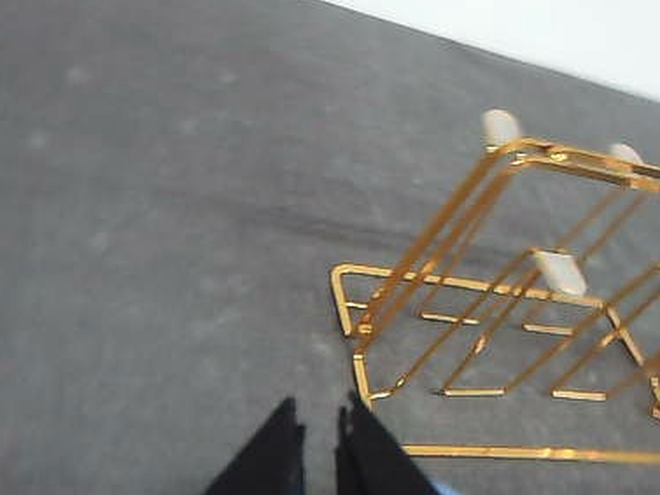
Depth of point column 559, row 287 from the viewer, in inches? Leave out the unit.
14.1
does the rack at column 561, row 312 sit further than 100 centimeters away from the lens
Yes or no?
No.
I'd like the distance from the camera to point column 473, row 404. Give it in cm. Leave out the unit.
48.8
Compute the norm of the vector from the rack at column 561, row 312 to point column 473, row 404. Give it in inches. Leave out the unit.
5.2
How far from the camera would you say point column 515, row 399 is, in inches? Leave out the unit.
19.9
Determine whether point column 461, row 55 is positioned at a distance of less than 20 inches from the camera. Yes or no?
No.
